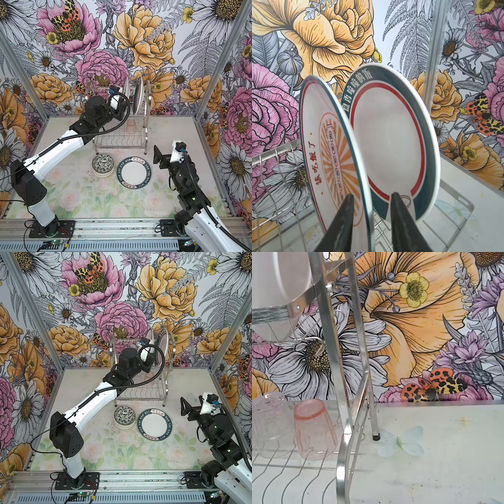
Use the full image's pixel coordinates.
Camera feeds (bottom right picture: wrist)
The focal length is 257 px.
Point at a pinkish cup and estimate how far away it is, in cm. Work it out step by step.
Position in the image: (315, 427)
Opposite edges: (295, 435), (333, 423)
Apparent size = √((333 − 295)² + (435 − 423)²) = 40 px
True size ≈ 6.5 cm
Depth = focal length × true size / apparent size = 257 × 6.5 / 40 = 41.8 cm
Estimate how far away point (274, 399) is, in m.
0.462
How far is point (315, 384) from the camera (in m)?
0.701
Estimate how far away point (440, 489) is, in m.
0.420
